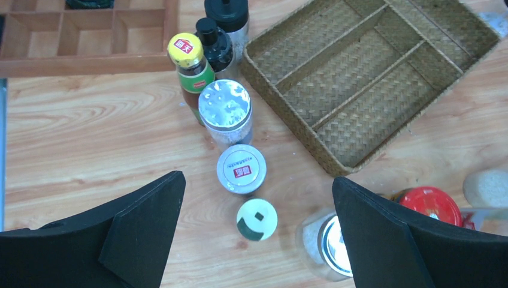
Query: Given the gripper's current pointing direction, how far ahead of the fingertips is the woven tray at (351, 65)?
Result: About 32.7 centimeters.
Query: Given the gripper's current pointing direction, how far ahead of the fingertips is the white-lidded jar at (242, 170)?
Result: About 9.8 centimeters.
Query: Given the gripper's current pointing direction, how far ahead of the fingertips is the silver-lidded jar at (224, 104)?
Result: About 13.0 centimeters.
Query: How much left-right adjustment before the fingers are lined up with the woven tray at (351, 65)?
Result: Right: 16.1 centimeters.
Query: My fingers vs the silver-lidded jar at (224, 104): how far apart, left to right?
Result: Left: 3.8 centimeters.
Query: If I wanted my jaws lined up with the white-lidded jar at (242, 170), how far would I slide sideways?
Result: Left: 2.1 centimeters.
